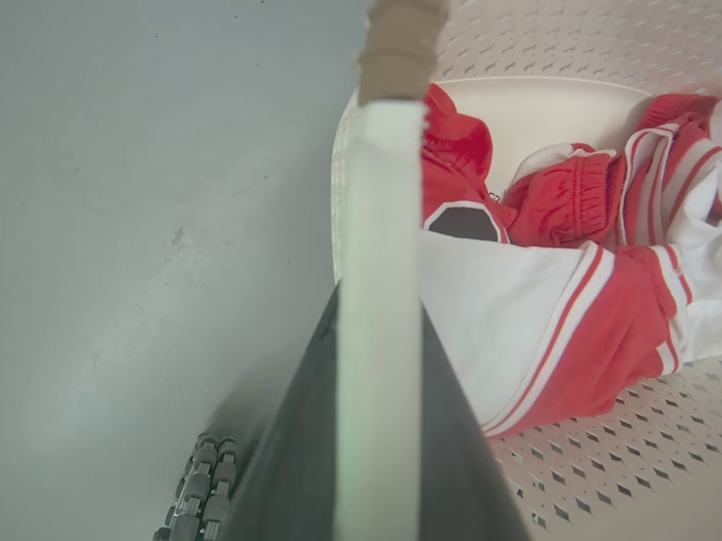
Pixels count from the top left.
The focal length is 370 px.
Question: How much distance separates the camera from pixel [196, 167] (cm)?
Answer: 42 cm

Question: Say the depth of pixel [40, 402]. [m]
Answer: 0.42 m

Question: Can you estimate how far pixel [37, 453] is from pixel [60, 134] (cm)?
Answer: 36 cm

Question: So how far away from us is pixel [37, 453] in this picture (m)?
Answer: 0.43 m

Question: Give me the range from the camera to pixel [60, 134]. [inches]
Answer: 15 in

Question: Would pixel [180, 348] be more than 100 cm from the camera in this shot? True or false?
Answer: false

